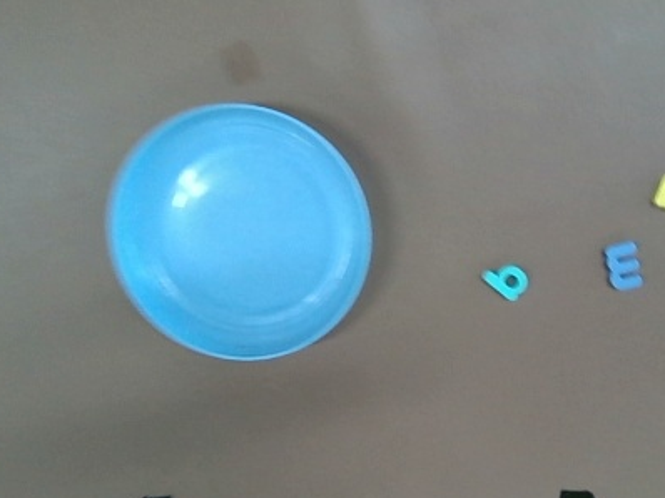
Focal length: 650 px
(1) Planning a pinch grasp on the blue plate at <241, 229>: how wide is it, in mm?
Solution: 199 mm
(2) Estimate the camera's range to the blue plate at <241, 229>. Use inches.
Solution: 20.1 in
